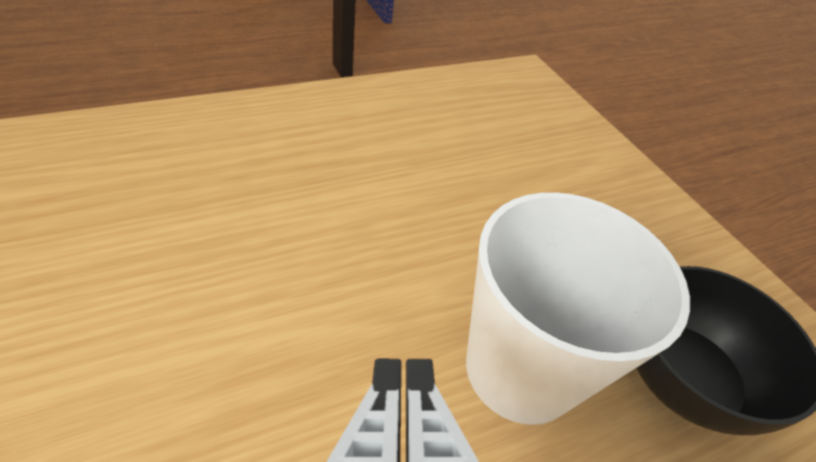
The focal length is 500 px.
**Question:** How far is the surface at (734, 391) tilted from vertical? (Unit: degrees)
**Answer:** 90

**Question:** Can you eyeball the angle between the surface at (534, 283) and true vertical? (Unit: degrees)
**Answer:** 9

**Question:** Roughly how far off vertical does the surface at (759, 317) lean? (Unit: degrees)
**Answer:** 9

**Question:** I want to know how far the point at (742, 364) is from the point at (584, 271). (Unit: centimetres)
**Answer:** 11

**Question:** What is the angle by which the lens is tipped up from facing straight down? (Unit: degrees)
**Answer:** 43

